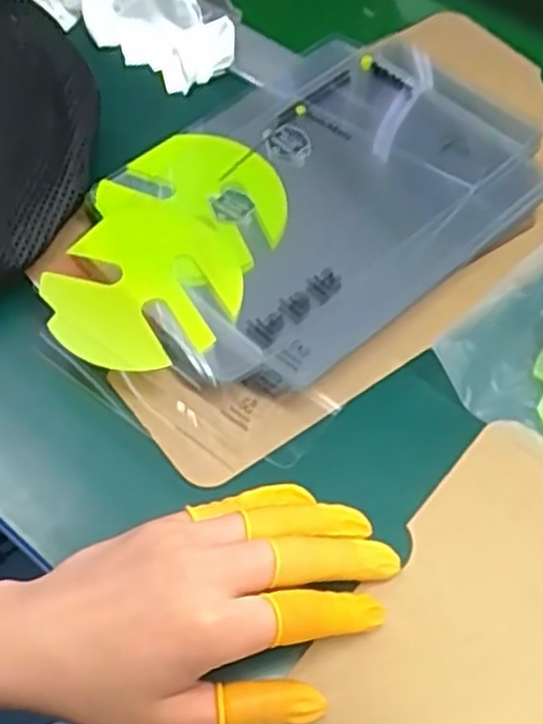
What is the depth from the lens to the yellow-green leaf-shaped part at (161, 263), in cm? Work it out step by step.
Edge pixels: (236, 141), (96, 366)
Real size parallel to the image plane ≈ 13.3 cm
Apparent size = √((236 - 96)² + (366 - 141)²) = 265 px
Focal length ≈ 770 px
Distance from the camera = focal length · real size / apparent size = 770 · 13.3 / 265 = 38.6 cm
